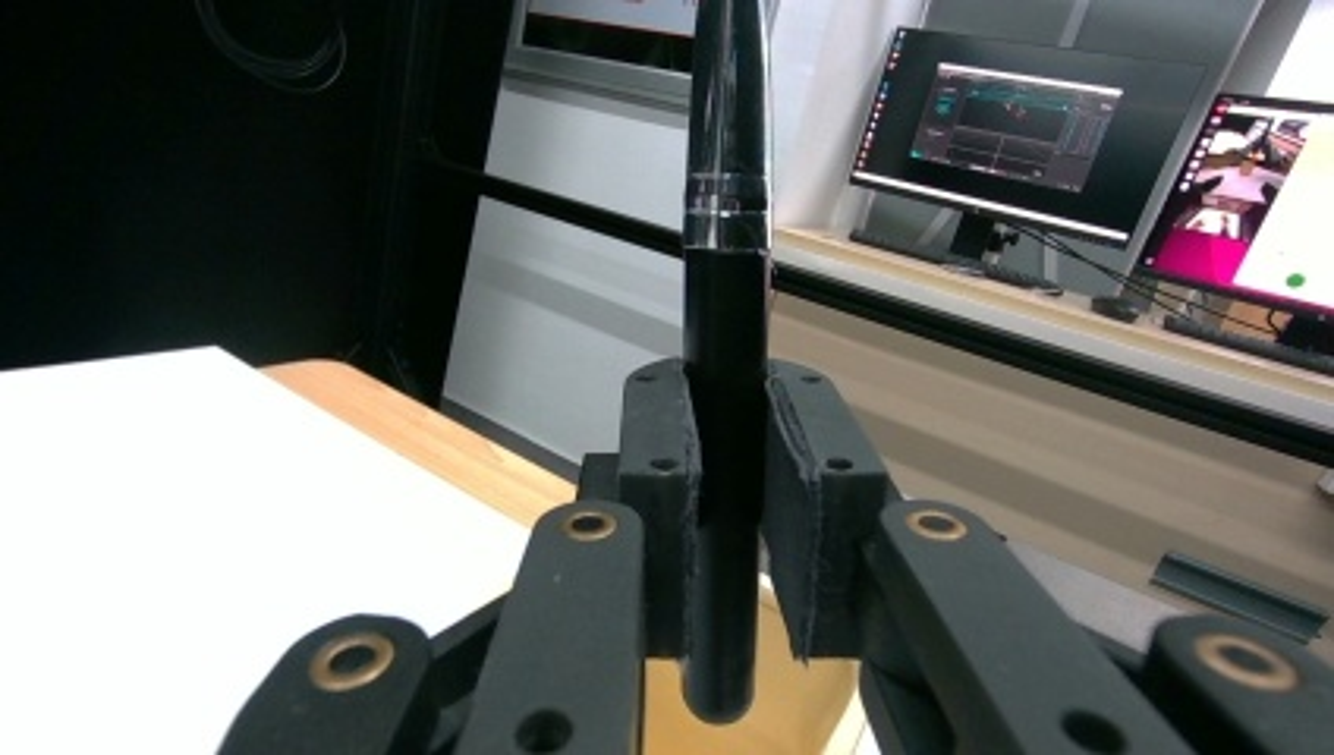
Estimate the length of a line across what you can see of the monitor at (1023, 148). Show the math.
True span ≈ 36.9 cm
Opposite edges: (1014, 222), (1037, 44)
Span in pixels = √((1037 − 1014)² + (222 − 44)²) = 179 px
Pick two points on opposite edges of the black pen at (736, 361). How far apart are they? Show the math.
True span ≈ 1.2 cm
Opposite edges: (687, 361), (766, 361)
Span in pixels = 766 − 687 = 79 px
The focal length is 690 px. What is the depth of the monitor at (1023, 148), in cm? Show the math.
Distance = focal length × true span / span in pixels = 690 × 36.9 / 179 = 142.2 cm
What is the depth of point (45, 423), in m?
0.366
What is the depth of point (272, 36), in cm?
110.5
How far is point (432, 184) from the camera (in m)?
1.372
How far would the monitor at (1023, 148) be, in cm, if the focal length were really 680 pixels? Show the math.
Distance = focal length × true span / span in pixels = 680 × 36.9 / 179 = 140.2 cm
